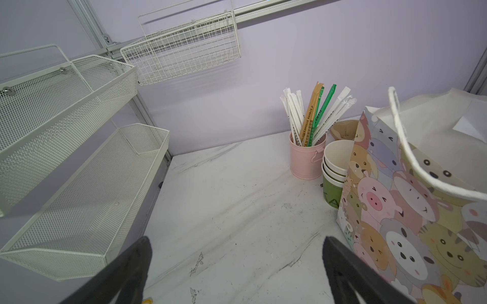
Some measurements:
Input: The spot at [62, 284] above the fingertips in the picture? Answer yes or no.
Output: no
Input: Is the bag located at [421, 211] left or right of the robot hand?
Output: right
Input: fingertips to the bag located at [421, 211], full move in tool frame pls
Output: 7.4 inches right, 1.7 inches down, 2.6 inches forward
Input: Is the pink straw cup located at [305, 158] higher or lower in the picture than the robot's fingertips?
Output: higher
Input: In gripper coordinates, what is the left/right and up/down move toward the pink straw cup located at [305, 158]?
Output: 7.0 inches right, 5.1 inches down
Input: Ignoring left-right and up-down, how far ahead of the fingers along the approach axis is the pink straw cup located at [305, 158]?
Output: 12.8 inches
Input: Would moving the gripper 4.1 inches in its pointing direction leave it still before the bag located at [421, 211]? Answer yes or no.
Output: no
